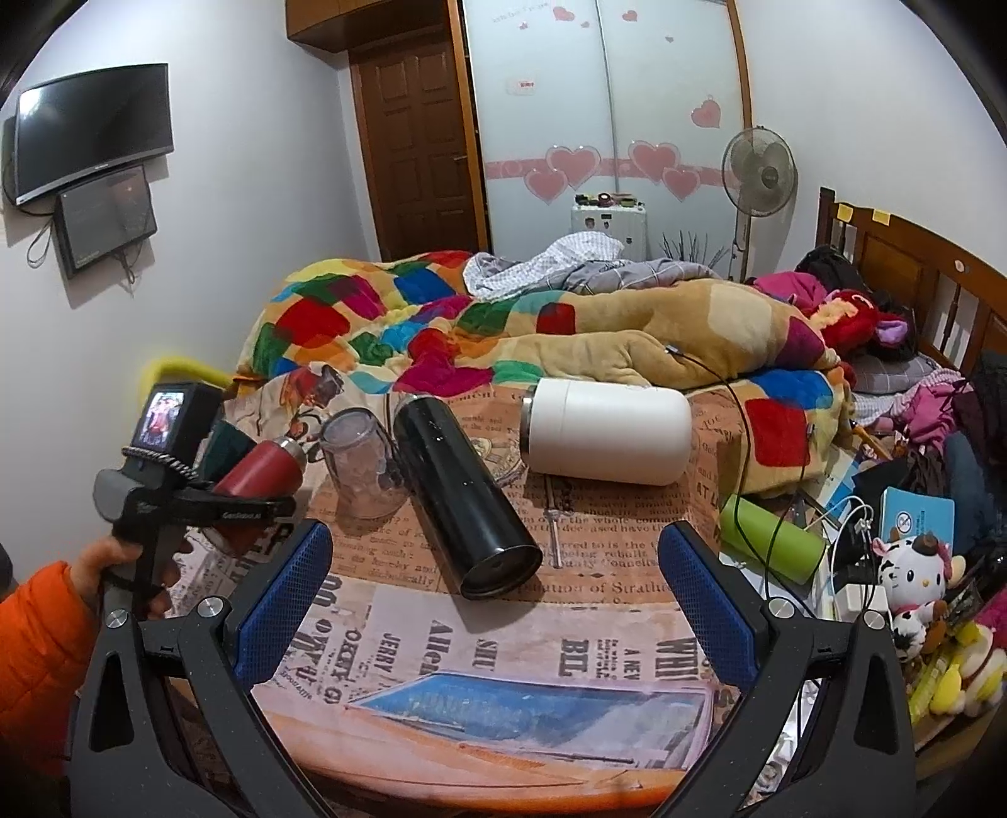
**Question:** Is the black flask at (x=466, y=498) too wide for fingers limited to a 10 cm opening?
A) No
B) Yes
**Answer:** A

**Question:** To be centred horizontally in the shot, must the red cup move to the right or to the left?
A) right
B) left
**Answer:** A

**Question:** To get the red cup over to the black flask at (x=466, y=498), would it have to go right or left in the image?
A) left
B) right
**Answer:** B

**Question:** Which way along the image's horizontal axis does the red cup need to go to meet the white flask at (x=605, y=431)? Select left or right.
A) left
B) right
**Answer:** B

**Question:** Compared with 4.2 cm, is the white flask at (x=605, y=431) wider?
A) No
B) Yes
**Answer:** B

